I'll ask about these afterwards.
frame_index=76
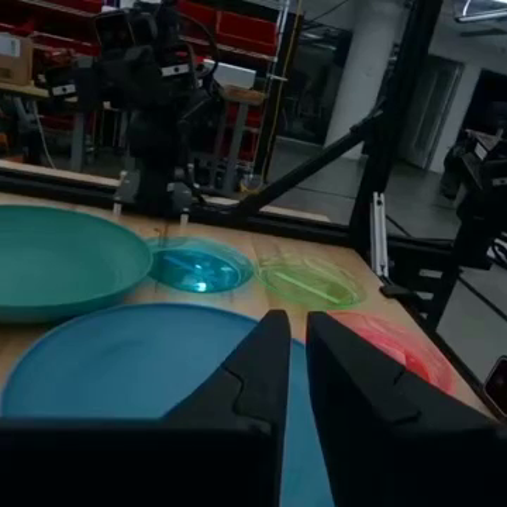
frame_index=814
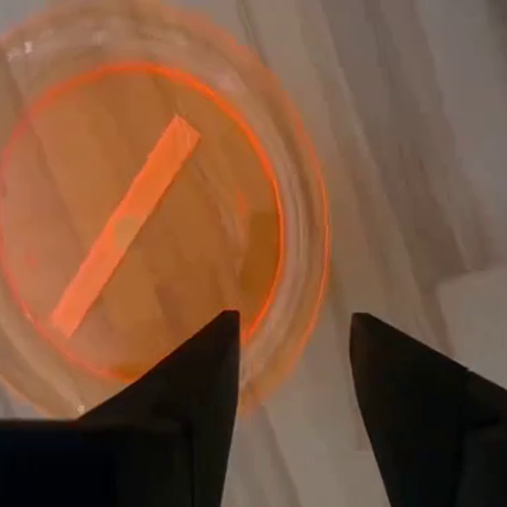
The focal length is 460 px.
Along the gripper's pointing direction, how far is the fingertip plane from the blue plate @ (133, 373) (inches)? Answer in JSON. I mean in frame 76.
{"result_in": 8.7}

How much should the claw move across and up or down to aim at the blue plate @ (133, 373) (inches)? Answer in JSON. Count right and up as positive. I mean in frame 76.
{"right_in": -4.6, "up_in": -6.4}

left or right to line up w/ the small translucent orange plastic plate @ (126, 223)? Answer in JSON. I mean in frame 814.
{"result": "left"}

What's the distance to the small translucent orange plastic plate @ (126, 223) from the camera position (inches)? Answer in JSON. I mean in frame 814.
{"result_in": 6.8}

